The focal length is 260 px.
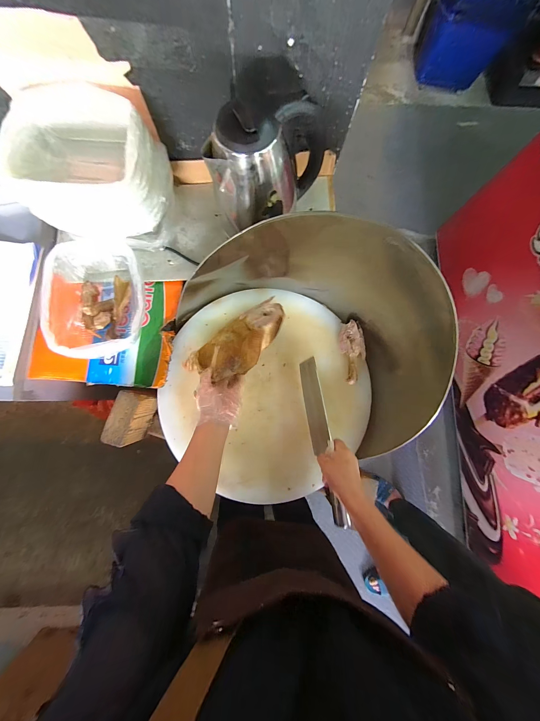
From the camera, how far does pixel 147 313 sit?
0.565 metres

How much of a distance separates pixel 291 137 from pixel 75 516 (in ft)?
5.388

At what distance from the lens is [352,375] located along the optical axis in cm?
58.3

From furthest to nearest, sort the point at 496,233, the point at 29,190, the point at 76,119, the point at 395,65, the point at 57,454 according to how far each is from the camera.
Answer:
the point at 395,65
the point at 57,454
the point at 496,233
the point at 76,119
the point at 29,190

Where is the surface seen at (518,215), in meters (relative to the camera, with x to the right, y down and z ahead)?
(0.943, -0.550, 0.984)

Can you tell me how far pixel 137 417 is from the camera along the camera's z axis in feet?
1.698

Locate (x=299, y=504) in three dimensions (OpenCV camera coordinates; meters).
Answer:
(0.120, 0.580, 1.046)

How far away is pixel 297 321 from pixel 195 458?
1.202ft

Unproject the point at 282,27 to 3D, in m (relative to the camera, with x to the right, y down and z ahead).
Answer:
(0.018, -0.469, 0.365)

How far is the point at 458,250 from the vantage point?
1.255 m

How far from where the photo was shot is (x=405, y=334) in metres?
0.586

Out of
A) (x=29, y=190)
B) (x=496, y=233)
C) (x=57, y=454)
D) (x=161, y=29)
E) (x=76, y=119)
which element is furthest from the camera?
(x=57, y=454)

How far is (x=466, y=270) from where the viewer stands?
1.215 m

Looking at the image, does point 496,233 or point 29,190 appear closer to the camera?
point 29,190

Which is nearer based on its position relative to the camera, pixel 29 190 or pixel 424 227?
pixel 29 190

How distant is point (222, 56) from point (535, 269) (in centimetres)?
114.3

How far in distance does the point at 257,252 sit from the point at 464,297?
1.165 metres

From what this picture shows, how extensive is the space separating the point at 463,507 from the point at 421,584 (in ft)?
4.294

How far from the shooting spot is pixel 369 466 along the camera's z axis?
1334 mm

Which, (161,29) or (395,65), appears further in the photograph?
(395,65)

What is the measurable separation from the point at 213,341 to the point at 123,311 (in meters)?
0.201

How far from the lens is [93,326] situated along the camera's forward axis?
0.546m

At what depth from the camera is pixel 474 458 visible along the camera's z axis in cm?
120.1
